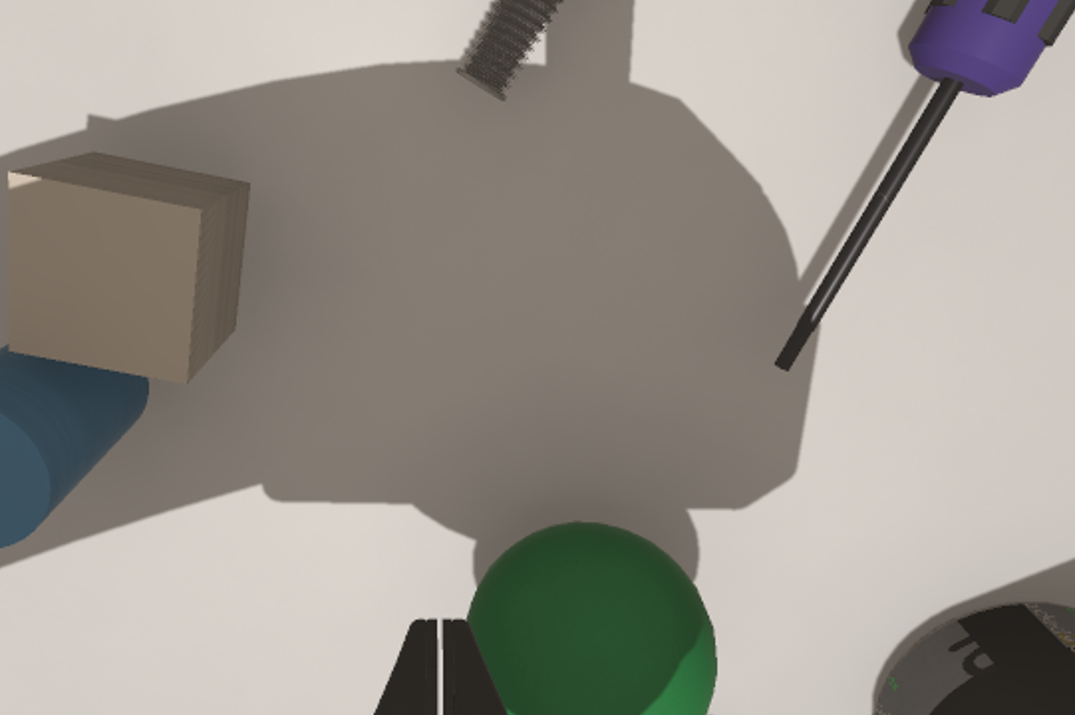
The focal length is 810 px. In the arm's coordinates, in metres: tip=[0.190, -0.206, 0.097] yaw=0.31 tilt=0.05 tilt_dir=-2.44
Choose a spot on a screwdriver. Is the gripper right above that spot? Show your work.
Screwdriver: pixel (976, 42)
Spot straight below the gripper: (446, 507)
Error right in the picture: about 0.096 m
Error up in the picture: about 0.109 m
Picture right, in the arm's axes = (cos(yaw), sin(yaw)) = (cos(0.31), sin(0.31)) = (0.952, 0.305)
Picture up, in the arm's axes = (-sin(yaw), cos(yaw)) = (-0.305, 0.952)
Move = error right * picture right + error up * picture up = 0.096 * (0.952, 0.305) + 0.109 * (-0.305, 0.952) = (0.058, 0.133) m
New position = tip + move = (0.190, -0.206) + (0.058, 0.133) = (0.248, -0.073) m
Distance to move = sqrt(0.058^2 + 0.133^2) = 0.145 m
Lined up (within 0.02 m)? 0.145 >= 0.02, so no
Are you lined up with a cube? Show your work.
Cube: pixel (124, 265)
Spot straight below the gripper: (446, 507)
Error right in the picture: about -0.059 m
Error up in the picture: about 0.070 m
Picture right, in the arm's axes = (cos(yaw), sin(yaw)) = (cos(0.31), sin(0.31)) = (0.952, 0.305)
Picture up, in the arm's axes = (-sin(yaw), cos(yaw)) = (-0.305, 0.952)
Move = error right * picture right + error up * picture up = -0.059 * (0.952, 0.305) + 0.070 * (-0.305, 0.952) = (-0.078, 0.049) m
New position = tip + move = (0.190, -0.206) + (-0.078, 0.049) = (0.112, -0.157) m
Distance to move = sqrt((-0.078)^2 + 0.049^2) = 0.092 m
Lined up (within 0.02 m)? 0.092 >= 0.02, so no
